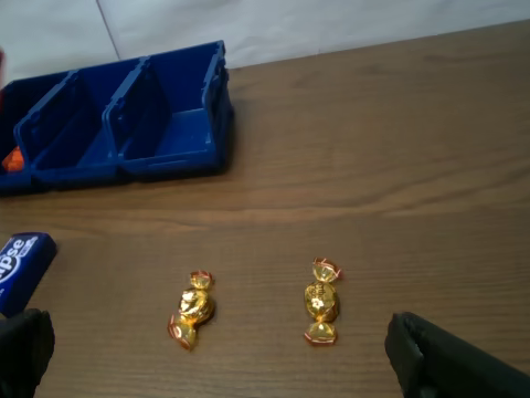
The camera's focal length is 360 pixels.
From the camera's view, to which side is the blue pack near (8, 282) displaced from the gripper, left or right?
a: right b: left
b

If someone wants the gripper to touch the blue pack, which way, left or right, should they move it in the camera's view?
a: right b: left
b

